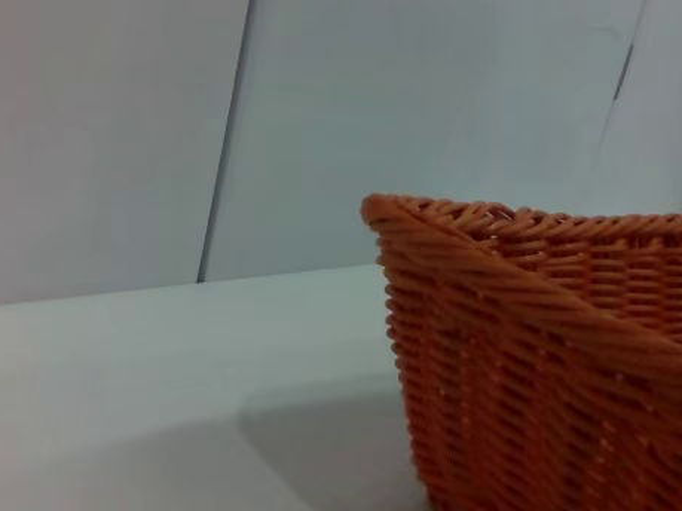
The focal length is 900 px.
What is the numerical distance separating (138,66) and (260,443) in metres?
0.196

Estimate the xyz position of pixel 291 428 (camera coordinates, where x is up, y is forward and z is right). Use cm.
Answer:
(-7.8, 40.5, -2.2)

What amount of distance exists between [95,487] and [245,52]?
0.251 metres

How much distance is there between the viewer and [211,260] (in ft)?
1.749

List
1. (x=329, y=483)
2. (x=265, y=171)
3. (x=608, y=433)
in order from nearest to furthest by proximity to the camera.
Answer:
(x=608, y=433)
(x=329, y=483)
(x=265, y=171)

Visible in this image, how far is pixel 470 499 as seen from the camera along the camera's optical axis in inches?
13.34

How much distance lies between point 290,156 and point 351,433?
0.619ft

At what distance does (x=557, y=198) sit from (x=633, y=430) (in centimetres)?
49.6

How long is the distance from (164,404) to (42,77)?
161mm

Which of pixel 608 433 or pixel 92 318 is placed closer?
pixel 608 433

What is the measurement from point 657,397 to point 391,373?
246 millimetres

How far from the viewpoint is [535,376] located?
28.2cm

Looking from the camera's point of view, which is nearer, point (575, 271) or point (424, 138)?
point (575, 271)

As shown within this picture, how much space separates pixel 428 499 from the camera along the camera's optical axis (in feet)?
1.209

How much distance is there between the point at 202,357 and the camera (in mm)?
451

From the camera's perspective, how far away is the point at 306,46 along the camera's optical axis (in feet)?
1.666

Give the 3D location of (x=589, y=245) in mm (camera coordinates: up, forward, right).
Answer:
(4, 390, 104)

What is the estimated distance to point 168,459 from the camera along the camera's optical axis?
35.9 cm

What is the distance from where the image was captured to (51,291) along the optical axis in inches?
18.40

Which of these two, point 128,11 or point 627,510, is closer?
point 627,510

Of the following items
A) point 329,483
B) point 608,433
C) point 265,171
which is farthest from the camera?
point 265,171

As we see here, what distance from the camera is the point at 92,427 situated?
0.368 m

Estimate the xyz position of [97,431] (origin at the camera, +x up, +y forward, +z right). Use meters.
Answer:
(-0.072, 0.366, -0.099)
